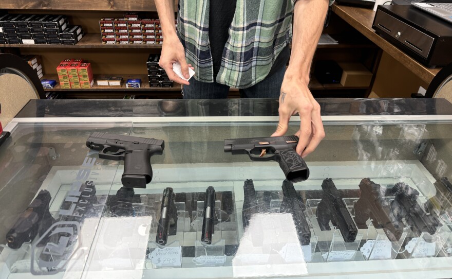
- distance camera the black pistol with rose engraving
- 93.3 cm
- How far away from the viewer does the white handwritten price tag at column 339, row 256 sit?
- 80.8 cm
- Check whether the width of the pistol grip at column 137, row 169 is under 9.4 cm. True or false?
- true
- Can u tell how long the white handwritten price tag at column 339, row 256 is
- 6.0 cm
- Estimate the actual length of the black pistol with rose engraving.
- 18.7 cm
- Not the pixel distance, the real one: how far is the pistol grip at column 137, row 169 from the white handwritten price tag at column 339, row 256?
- 42.4 cm
